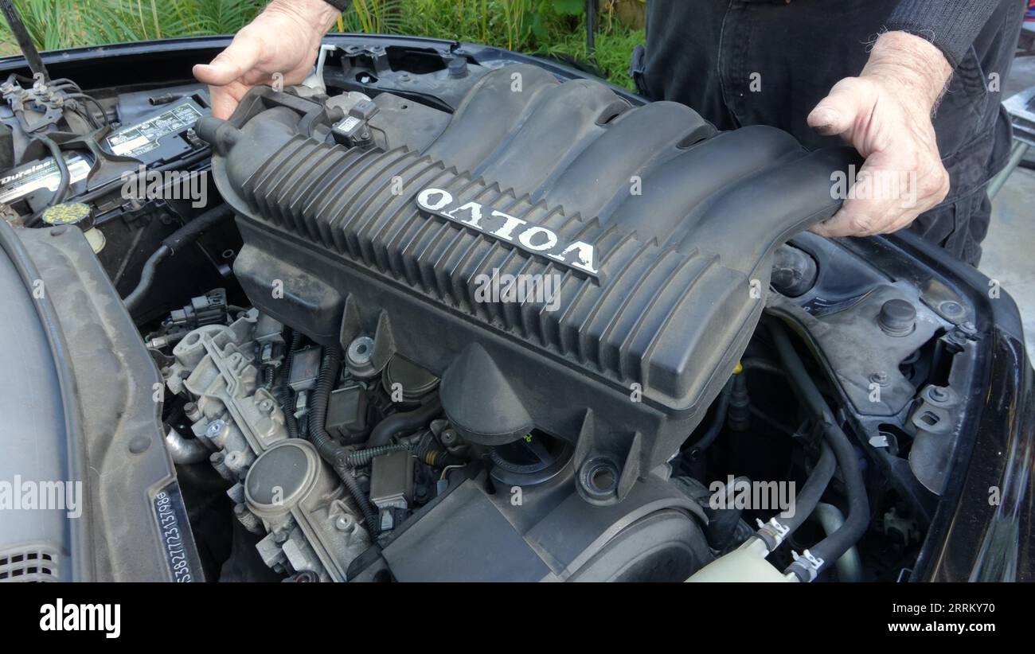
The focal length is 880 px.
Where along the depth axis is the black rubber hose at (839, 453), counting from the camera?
Approx. 770 millimetres.
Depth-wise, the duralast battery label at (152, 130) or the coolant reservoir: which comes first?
The coolant reservoir.
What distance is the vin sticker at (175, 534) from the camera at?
Approx. 659 millimetres.
